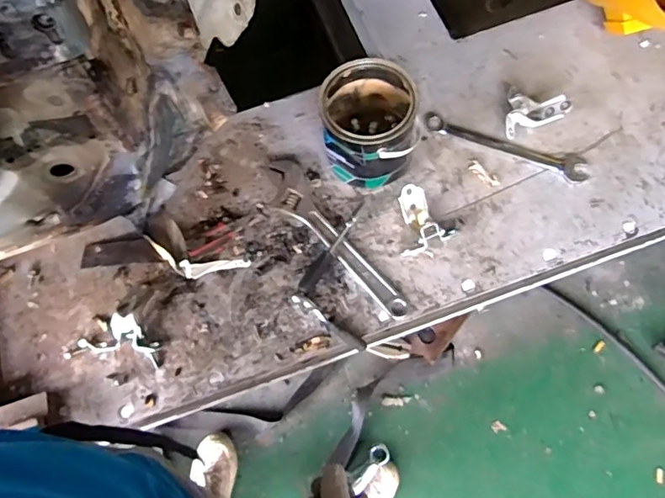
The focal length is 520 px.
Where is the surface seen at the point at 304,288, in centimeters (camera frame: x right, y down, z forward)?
(-4.7, 6.7, 86.4)

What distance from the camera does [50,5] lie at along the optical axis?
0.985 ft

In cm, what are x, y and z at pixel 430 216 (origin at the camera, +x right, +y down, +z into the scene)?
(17.2, -5.7, 91.0)

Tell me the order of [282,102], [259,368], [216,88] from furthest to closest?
[282,102], [259,368], [216,88]

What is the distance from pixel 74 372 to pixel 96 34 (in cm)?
67.8

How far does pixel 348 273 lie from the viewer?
0.881 metres

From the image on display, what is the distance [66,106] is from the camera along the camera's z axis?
38.3 centimetres

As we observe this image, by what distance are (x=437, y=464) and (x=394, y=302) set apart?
2.082ft

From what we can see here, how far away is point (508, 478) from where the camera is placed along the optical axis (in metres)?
1.244

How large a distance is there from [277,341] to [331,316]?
97mm

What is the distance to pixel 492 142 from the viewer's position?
95.9 cm

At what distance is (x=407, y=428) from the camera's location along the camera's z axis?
51.65 inches

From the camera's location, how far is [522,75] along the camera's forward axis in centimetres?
100.4

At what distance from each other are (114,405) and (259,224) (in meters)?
0.382

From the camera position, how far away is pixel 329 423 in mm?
1319

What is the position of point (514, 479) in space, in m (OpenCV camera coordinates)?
(0.436, 0.553, 1.240)

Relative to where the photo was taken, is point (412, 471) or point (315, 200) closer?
point (315, 200)

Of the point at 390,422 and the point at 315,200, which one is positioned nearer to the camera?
the point at 315,200

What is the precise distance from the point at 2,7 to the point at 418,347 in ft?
3.955

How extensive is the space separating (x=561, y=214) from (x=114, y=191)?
0.726m

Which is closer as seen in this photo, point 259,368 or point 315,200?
point 259,368

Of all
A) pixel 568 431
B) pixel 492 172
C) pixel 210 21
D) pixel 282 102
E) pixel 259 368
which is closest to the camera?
pixel 210 21

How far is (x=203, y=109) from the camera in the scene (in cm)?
55.0
